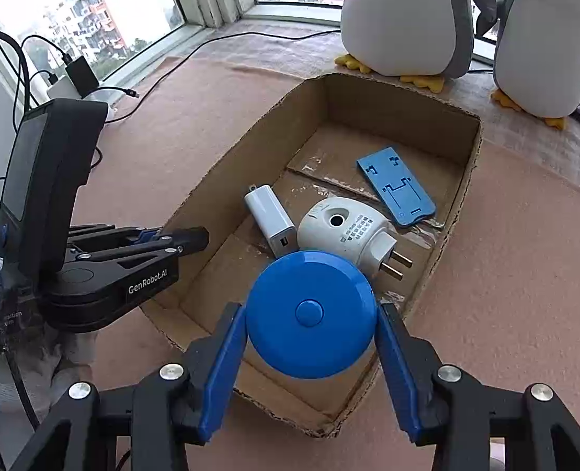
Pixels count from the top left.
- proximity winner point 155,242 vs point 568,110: point 155,242
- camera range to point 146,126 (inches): 16.2
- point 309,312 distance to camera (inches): 4.3
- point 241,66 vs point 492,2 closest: point 492,2
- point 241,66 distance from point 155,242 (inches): 14.5
